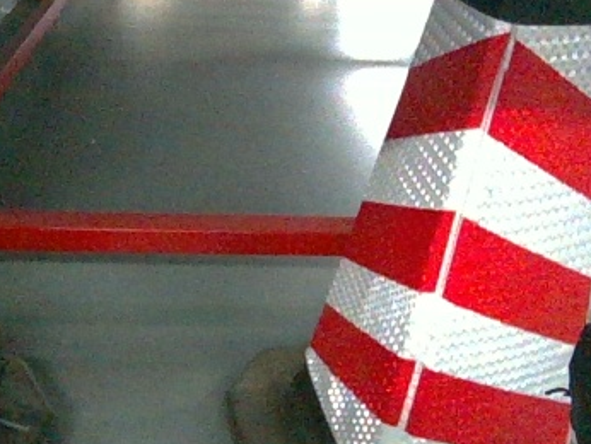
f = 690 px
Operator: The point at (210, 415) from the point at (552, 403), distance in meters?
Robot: 0.367 metres
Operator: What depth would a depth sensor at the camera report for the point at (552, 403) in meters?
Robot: 0.608 metres
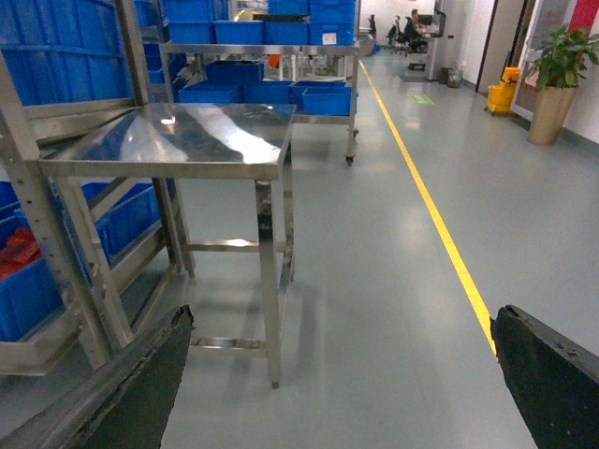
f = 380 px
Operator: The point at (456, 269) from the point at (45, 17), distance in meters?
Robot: 1.817 metres
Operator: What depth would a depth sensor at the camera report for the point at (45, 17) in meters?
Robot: 1.002 metres
